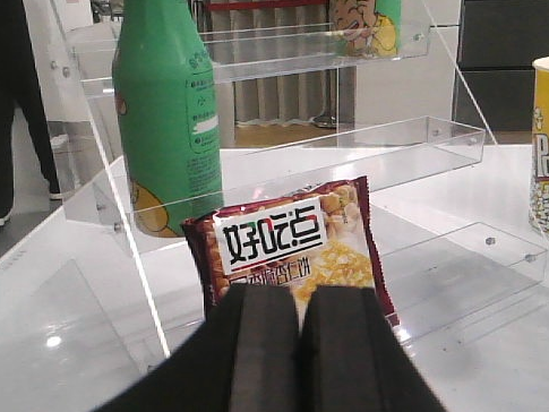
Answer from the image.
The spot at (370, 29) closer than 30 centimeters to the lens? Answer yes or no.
no
